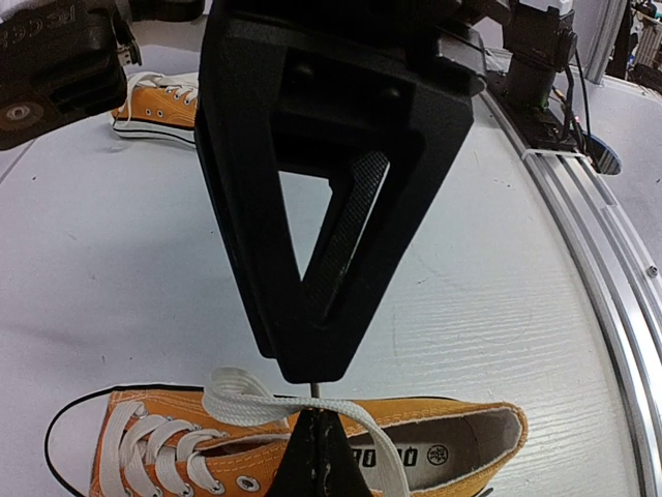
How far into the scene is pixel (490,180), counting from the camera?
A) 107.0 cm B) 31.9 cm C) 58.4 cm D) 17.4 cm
B)
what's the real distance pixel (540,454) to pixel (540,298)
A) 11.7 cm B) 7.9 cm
A)
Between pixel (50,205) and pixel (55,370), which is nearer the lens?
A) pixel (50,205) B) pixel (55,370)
B)
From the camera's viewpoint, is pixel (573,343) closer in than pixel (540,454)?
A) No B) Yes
A)
